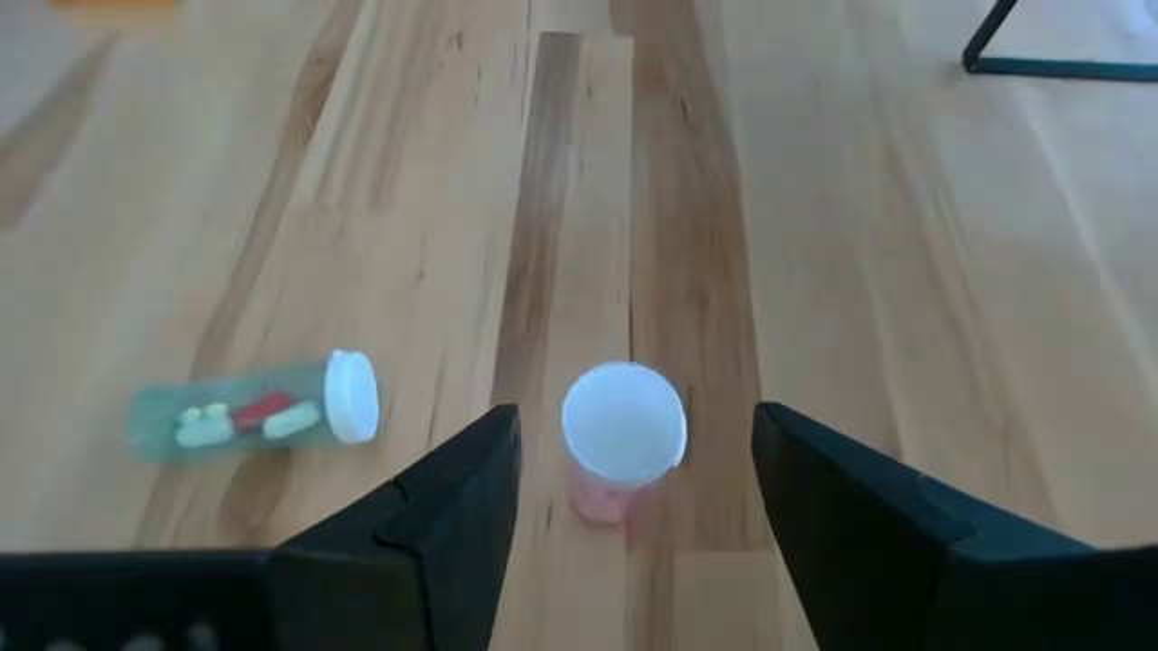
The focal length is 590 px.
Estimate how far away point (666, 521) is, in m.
0.17
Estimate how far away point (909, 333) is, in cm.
20.5
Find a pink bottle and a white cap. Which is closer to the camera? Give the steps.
Pink bottle: pixel (625, 424), depth ≈ 12.3 cm
White cap: pixel (351, 386), depth ≈ 16.7 cm
Compare the depths: 12.3 < 16.7
Closer: pink bottle
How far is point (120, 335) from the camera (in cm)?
19.3
